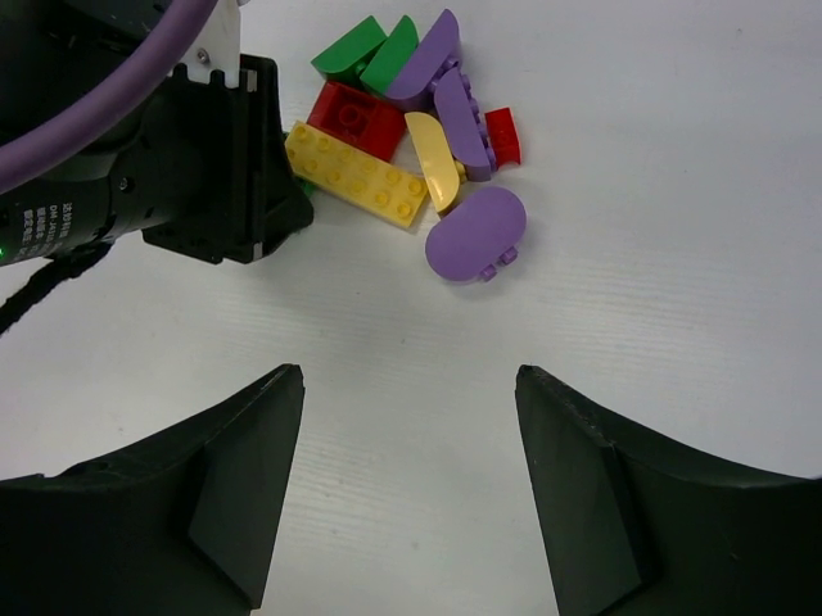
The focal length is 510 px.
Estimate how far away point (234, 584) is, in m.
0.10
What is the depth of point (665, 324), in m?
0.30
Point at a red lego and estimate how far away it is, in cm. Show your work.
Pixel: (347, 114)
Edge pixels: (318, 98), (399, 139)
Span in the image = sqrt((399 - 318)^2 + (139 - 98)^2) = 91 px
Actual span ≈ 5.8 cm
Depth = focal length * actual span / span in the image = 510 * 5.8 / 91 = 32.5 cm
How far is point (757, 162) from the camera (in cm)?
29.0
